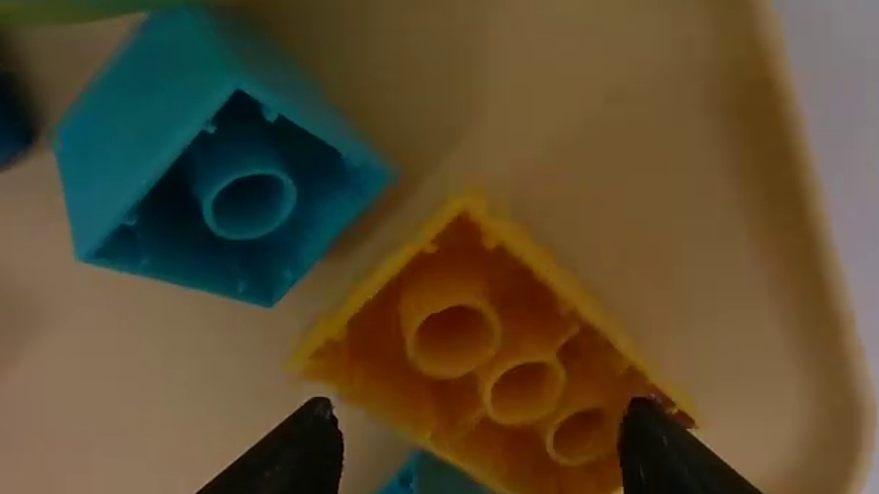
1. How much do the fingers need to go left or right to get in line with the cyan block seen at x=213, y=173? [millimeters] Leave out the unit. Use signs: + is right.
-37
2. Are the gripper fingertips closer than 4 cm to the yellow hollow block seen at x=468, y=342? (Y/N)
Y
